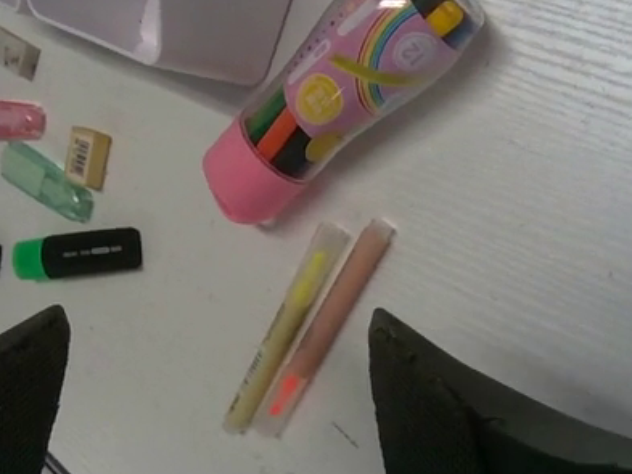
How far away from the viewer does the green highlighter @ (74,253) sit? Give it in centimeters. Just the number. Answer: 37.4
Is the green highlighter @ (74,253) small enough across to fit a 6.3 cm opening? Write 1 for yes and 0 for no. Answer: 1
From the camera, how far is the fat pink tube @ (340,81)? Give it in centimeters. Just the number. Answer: 23.1
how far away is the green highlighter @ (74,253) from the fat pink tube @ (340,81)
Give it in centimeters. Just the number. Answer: 20.7
